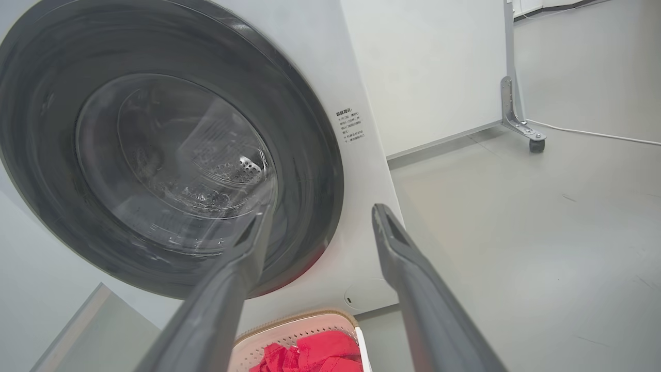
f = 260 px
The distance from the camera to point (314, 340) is 48 centimetres.
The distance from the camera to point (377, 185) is 42 centimetres.
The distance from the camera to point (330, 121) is 36 centimetres.
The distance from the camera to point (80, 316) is 101 centimetres.
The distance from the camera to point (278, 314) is 56 centimetres.
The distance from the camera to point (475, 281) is 58 centimetres.
